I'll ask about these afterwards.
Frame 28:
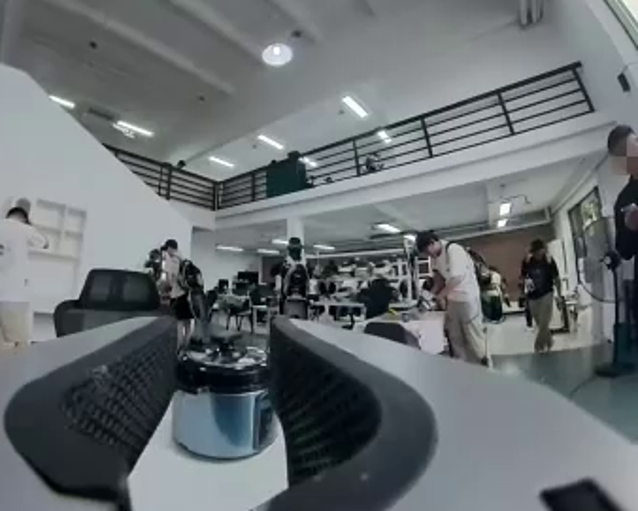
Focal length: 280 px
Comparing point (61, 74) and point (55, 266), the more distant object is point (61, 74).
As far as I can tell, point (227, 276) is 689 cm from the camera.
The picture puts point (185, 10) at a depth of 386 cm.
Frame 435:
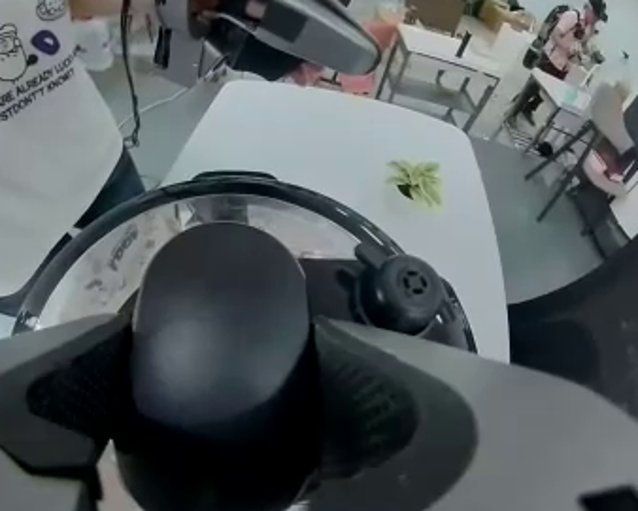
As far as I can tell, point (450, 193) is 56 cm from the camera.
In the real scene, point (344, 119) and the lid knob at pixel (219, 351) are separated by 59 cm, point to point.
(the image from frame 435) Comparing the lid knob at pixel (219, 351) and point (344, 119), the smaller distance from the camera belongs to the lid knob at pixel (219, 351).
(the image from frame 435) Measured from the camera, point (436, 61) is 171 cm away.
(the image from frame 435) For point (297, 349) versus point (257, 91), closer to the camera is point (297, 349).
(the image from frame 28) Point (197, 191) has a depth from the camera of 656 cm.
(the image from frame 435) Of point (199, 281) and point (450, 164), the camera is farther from point (450, 164).
